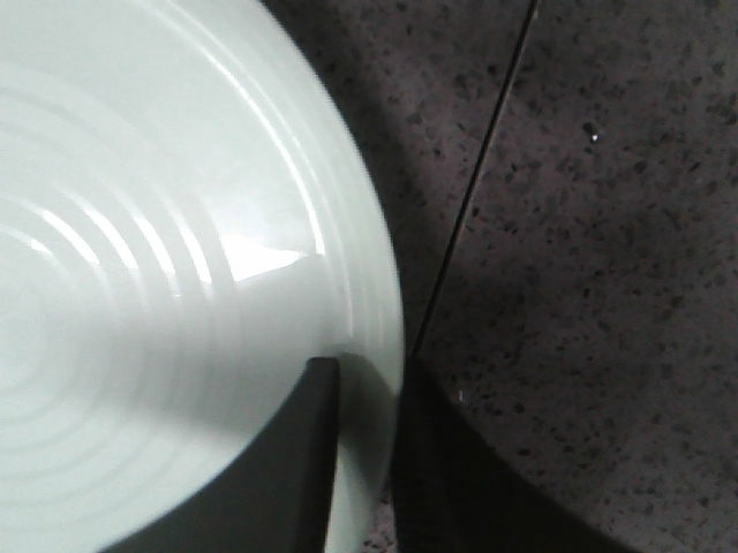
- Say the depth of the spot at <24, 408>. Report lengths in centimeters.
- around 13.0 centimeters
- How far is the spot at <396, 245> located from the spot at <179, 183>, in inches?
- around 1.9 inches
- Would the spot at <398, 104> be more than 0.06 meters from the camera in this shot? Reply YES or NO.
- YES
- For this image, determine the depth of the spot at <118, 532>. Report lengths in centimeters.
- around 13.3 centimeters
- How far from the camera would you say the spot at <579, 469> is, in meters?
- around 0.133 meters
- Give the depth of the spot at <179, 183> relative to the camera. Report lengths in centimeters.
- around 11.9 centimeters
